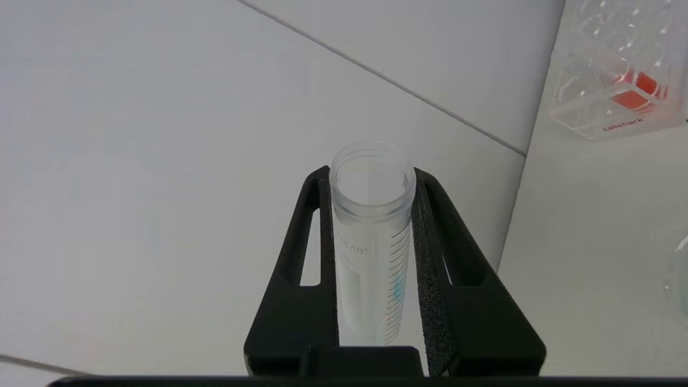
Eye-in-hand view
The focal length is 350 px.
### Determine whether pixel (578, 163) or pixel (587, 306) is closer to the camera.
pixel (587, 306)

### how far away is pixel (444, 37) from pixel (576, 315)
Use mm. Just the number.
360

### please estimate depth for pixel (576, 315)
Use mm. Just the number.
343

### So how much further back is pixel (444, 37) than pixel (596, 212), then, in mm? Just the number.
98

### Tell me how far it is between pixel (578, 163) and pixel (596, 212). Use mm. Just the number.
67

